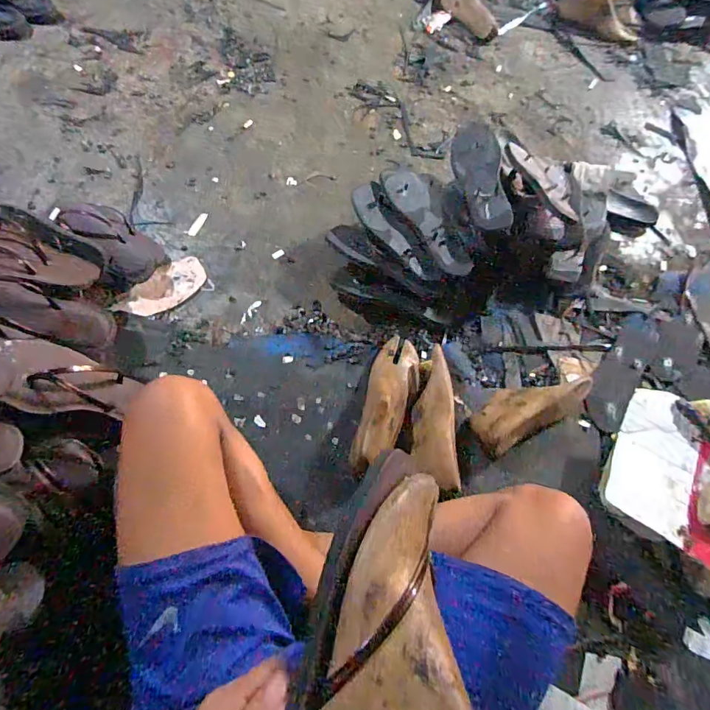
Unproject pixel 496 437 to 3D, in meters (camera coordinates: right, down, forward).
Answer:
(0.223, 0.126, 0.733)

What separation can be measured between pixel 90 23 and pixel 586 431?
62.66 inches

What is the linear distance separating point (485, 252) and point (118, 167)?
797 mm

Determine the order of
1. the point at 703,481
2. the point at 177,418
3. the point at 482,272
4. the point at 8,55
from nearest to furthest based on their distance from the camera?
the point at 177,418 < the point at 703,481 < the point at 482,272 < the point at 8,55

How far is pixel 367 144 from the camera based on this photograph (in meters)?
1.009

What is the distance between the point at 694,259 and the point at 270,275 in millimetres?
882

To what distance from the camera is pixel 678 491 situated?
676 mm

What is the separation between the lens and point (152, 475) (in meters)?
0.502

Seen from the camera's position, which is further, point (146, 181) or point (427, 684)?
point (146, 181)

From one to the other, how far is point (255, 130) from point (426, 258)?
1.780ft

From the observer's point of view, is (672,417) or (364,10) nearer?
(672,417)

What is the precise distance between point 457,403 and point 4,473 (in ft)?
2.069

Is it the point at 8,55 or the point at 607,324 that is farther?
the point at 8,55

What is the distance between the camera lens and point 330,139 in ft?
3.298

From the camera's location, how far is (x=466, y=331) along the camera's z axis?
832mm

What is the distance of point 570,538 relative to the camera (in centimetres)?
57.1

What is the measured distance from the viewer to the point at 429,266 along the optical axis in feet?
2.621

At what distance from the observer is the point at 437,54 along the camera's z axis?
116.7cm

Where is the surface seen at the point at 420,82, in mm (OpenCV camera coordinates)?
(173, -730, 1123)

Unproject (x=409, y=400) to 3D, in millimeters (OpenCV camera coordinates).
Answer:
(88, 71, 746)

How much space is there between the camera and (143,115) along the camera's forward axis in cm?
99.0

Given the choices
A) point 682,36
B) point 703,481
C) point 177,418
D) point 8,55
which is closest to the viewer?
point 177,418

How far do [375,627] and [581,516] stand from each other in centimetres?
38.6
